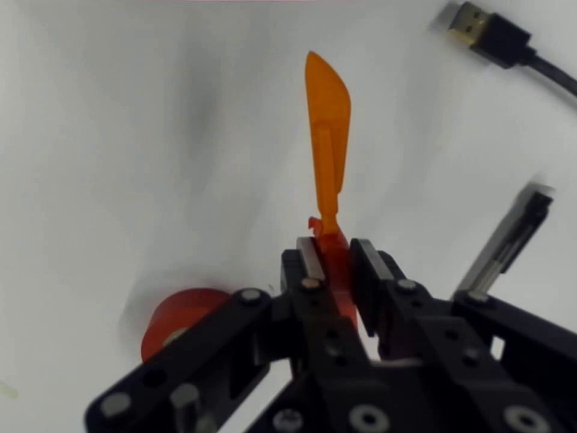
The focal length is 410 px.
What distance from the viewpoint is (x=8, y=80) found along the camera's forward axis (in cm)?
17.7

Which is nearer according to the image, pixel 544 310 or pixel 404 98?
pixel 404 98

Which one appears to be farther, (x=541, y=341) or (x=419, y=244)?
(x=419, y=244)

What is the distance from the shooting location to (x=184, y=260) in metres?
0.220

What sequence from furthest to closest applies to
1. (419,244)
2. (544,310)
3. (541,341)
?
(544,310) → (419,244) → (541,341)

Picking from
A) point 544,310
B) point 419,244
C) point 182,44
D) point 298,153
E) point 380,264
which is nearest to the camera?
point 380,264

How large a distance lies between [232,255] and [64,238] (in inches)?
3.57

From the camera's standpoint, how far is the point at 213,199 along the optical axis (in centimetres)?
20.6

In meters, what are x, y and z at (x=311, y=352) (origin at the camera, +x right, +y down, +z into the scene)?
(0.005, 0.029, 0.089)

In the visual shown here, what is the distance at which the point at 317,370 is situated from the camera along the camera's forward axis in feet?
0.274

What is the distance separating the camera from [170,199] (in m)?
0.205

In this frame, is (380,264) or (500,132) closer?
(380,264)

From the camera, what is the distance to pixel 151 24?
0.171 meters

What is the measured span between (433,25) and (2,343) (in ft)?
0.947

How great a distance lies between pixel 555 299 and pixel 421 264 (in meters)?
0.079

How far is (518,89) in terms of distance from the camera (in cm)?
19.2

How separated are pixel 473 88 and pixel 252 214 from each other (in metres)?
0.117

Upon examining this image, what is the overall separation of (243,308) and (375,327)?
0.049 meters

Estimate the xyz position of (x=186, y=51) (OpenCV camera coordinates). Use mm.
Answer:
(-45, -72, 177)

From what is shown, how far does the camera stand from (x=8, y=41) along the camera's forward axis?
17.0 centimetres

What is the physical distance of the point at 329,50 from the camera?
0.591ft

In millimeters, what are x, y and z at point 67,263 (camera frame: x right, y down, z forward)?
(-121, 26, 217)

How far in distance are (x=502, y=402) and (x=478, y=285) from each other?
167 millimetres
